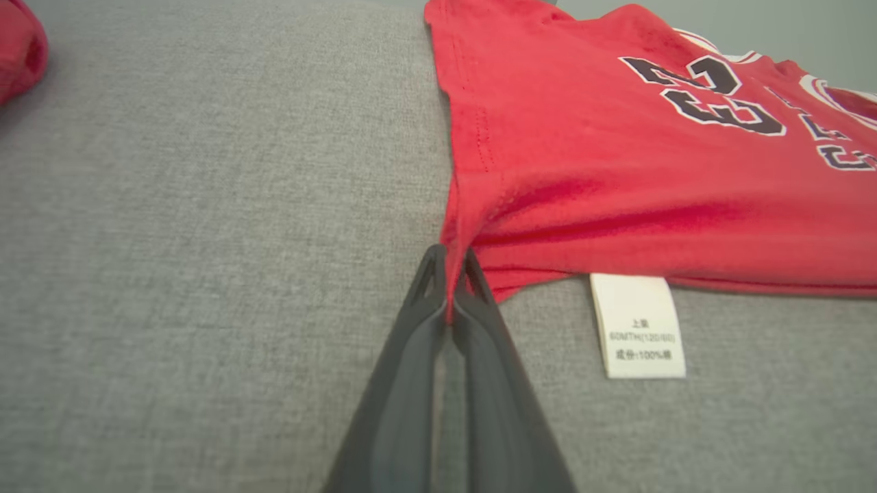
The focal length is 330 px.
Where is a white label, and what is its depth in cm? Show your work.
Pixel: (640, 339)
Edges: (630, 276), (647, 378)
Apparent size = √((647 − 630)² + (378 − 276)²) = 103 px
Actual size ≈ 3.3 cm
Distance = focal length × actual size / apparent size = 330 × 3.3 / 103 = 10.6 cm
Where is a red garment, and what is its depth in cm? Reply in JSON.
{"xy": [662, 158], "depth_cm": 15.3}
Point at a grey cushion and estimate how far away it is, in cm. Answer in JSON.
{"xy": [227, 142], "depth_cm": 12.8}
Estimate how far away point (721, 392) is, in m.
0.096
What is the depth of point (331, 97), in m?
0.154
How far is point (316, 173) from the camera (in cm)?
12.4
